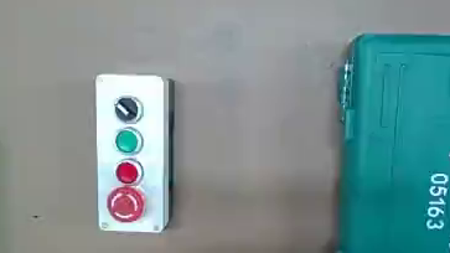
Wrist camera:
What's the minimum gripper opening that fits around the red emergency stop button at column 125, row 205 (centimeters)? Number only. 3.9
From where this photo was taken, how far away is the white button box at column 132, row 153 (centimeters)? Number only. 50.8
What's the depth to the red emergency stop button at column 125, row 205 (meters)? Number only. 0.507
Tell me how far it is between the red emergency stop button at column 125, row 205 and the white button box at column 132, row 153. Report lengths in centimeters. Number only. 5.6
